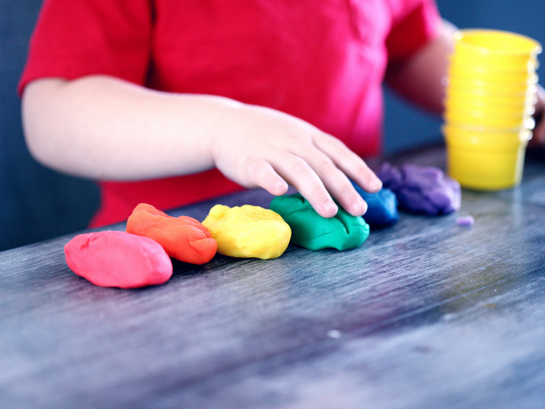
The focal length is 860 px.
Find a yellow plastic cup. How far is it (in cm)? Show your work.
Pixel: (491, 97)
Edges: (446, 94), (537, 100)
Span in pixels = √((537 - 446)² + (100 - 94)²) = 91 px
Actual span ≈ 6.8 cm
Depth = focal length · actual span / span in pixels = 860 · 6.8 / 91 = 64.3 cm
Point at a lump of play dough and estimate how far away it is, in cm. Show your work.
Pixel: (118, 260)
Edges: (64, 251), (172, 268)
Span in pixels = √((172 - 64)² + (268 - 251)²) = 109 px
Actual span ≈ 6.0 cm
Depth = focal length · actual span / span in pixels = 860 · 6.0 / 109 = 47.3 cm
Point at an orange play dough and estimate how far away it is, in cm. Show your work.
Pixel: (174, 234)
Edges: (131, 214), (215, 253)
Span in pixels = √((215 - 131)² + (253 - 214)²) = 93 px
Actual span ≈ 5.4 cm
Depth = focal length · actual span / span in pixels = 860 · 5.4 / 93 = 49.9 cm
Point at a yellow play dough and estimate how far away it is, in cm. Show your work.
Pixel: (248, 231)
Edges: (202, 222), (289, 240)
Span in pixels = √((289 - 202)² + (240 - 222)²) = 89 px
Actual span ≈ 5.2 cm
Depth = focal length · actual span / span in pixels = 860 · 5.2 / 89 = 50.2 cm
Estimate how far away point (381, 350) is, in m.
0.422
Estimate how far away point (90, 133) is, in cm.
63.0
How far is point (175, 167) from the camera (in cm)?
62.2
